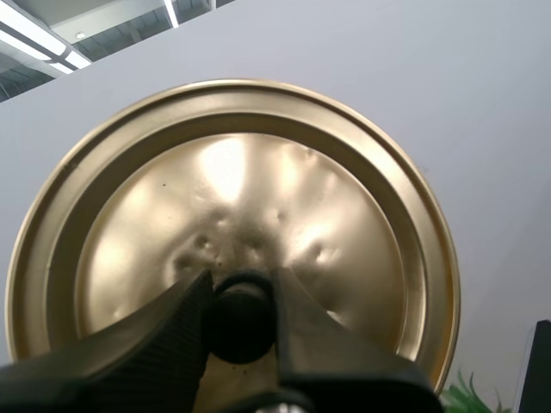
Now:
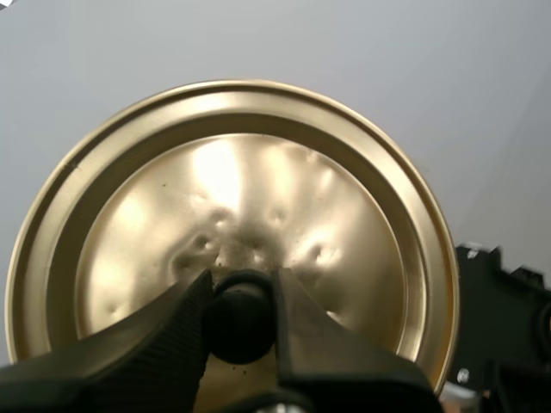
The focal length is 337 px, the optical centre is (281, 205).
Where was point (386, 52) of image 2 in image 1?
[411, 127]
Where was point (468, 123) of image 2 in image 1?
[491, 197]
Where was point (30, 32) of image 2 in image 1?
[90, 94]
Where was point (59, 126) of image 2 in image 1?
hidden
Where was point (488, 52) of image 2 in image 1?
[510, 133]
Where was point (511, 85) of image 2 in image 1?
[534, 164]
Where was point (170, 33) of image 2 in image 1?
hidden
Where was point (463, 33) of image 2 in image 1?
[486, 114]
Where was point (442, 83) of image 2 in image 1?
[466, 158]
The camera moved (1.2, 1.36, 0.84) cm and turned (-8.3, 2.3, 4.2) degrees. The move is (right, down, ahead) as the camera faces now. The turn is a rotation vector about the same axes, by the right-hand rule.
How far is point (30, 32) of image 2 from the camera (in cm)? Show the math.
In image 1: (90, 94)
Lens distortion: small
Corrected for the turn = (90, 94) rotated by (8.3, -2.3, -4.2) degrees = (49, 50)
Shift in x = 49 - 30 = 19 px
Pixels from centre = 49 - 281 = -232 px
Depth = (focal length * move right - pixels from centre * move ahead) / shift = (337 * 1.2 - (-232) * 0.84) / 19 = (404.4 - (-194.88)) / 19 = 599.28 / 19 = 31.5 cm
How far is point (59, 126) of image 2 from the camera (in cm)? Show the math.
In image 1: hidden, so can't triangulate
Estimated depth ≈ 32.8 cm
